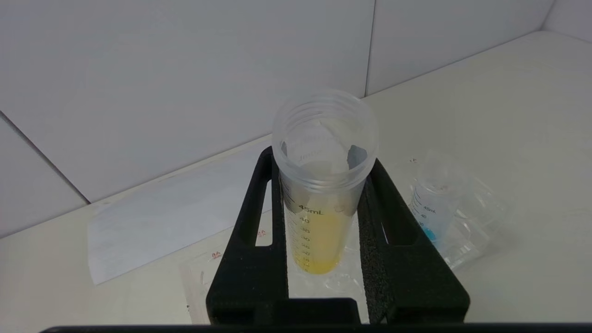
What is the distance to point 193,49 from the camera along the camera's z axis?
0.302 meters

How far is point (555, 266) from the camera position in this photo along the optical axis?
26.7cm

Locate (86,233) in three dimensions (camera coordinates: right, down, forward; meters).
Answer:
(-0.230, 0.077, 0.328)

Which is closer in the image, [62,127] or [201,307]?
[201,307]

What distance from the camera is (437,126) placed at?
40.3 centimetres

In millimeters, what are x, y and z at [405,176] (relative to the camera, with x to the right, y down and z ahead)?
(132, 15, 348)

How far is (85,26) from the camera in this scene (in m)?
0.249

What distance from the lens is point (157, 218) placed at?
32.8cm

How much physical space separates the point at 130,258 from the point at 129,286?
1.12 inches

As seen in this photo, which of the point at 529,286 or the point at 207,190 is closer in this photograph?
the point at 529,286

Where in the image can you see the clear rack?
[476,231]

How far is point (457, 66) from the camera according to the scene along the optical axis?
0.500 m

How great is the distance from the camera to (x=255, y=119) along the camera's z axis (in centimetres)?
39.3

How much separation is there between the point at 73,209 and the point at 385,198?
39.2 centimetres

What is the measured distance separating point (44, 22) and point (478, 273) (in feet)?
1.389

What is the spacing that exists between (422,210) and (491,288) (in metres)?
0.131

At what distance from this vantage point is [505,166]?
34.9 cm

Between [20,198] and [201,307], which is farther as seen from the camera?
[20,198]
